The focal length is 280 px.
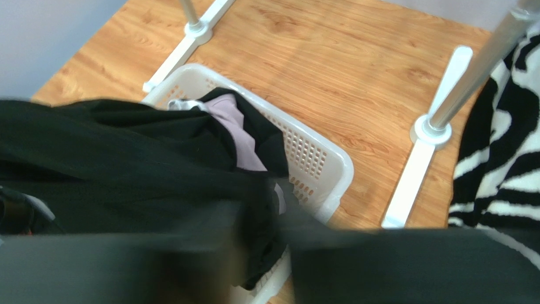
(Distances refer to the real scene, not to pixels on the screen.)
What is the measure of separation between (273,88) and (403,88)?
0.805 ft

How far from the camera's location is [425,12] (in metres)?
0.595

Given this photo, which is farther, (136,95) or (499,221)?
(136,95)

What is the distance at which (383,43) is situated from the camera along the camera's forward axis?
58.0 cm

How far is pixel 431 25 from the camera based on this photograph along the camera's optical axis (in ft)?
1.909

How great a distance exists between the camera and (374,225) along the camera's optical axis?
0.446 m

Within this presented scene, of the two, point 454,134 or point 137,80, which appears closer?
point 454,134

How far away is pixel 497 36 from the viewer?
28.7 cm

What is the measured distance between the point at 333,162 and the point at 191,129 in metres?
0.210

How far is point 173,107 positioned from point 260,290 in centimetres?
25.9

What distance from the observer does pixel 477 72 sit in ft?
1.077

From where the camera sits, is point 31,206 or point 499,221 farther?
point 31,206

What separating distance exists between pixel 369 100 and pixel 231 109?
0.891 ft

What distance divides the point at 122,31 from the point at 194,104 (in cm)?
47.4

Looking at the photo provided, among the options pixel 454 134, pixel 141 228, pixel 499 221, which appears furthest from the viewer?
pixel 454 134

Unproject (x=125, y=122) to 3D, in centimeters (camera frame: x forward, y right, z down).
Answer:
(26.5, -13.8, -2.8)

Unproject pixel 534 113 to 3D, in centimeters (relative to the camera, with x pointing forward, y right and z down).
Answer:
(39.6, 36.3, -5.3)

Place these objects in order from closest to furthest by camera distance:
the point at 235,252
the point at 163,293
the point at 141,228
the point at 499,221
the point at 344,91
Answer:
1. the point at 163,293
2. the point at 235,252
3. the point at 141,228
4. the point at 499,221
5. the point at 344,91

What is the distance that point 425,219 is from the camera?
1.442 ft

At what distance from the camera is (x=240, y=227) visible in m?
0.091

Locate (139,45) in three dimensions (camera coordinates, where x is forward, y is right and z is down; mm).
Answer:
(676, -319, -259)

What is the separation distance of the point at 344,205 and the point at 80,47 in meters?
0.780

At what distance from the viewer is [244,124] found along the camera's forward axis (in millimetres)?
429
